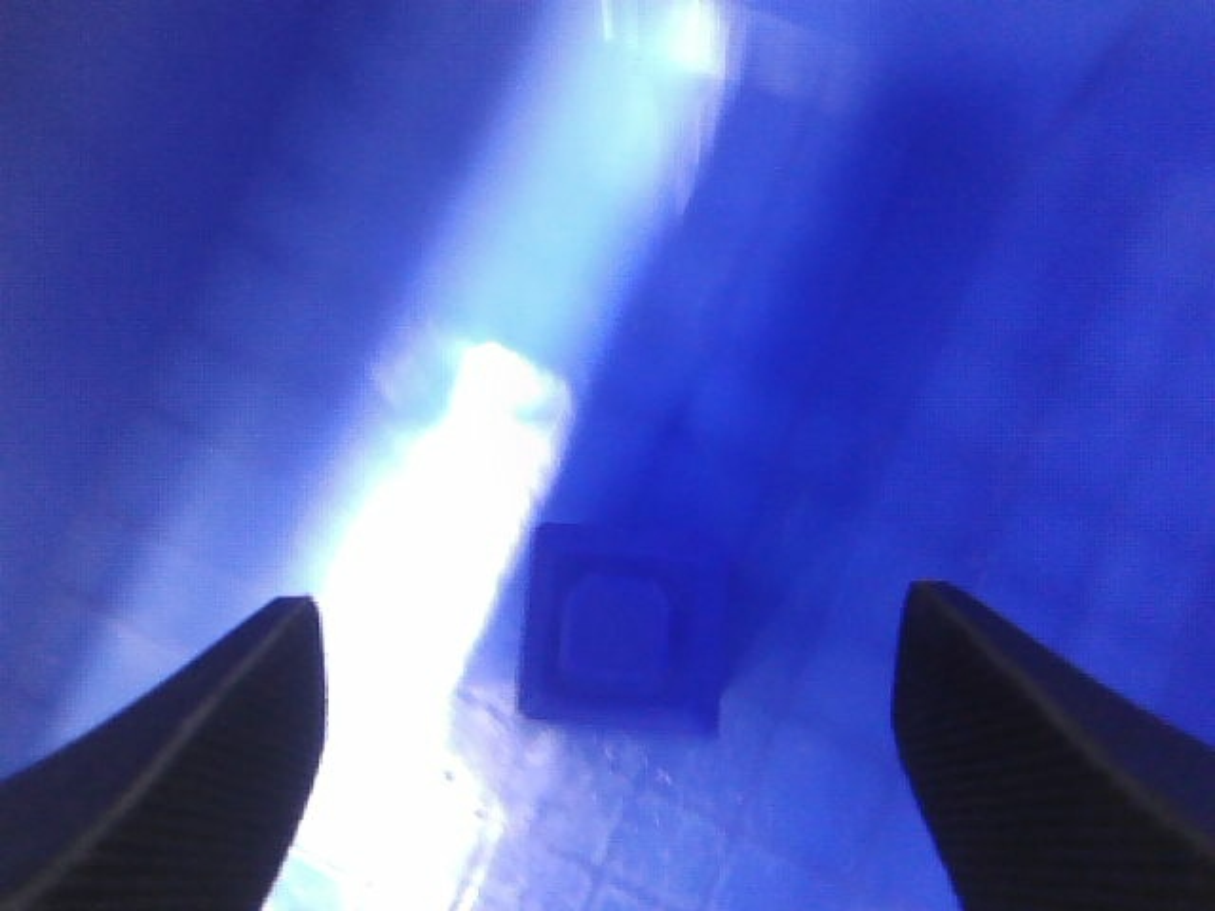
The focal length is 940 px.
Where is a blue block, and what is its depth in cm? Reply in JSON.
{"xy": [627, 606], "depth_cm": 19.9}
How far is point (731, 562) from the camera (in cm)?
29.1
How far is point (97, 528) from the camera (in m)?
0.296
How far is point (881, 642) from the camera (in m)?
0.290
